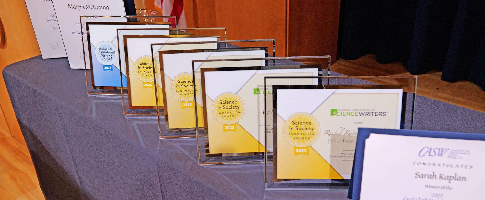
deeper object, the point at (444,146) vs the yellow award seal located at (301,129):
The yellow award seal located at (301,129)
deeper object, the point at (467,164) vs the cream certificate card located at (328,128):
The cream certificate card located at (328,128)
the point at (211,126) depth (from camera):
1.066 metres
the point at (291,113) camera range:
0.947 metres
distance from the cream certificate card located at (328,128) to the yellow award seal located at (301,129):
0.057 metres
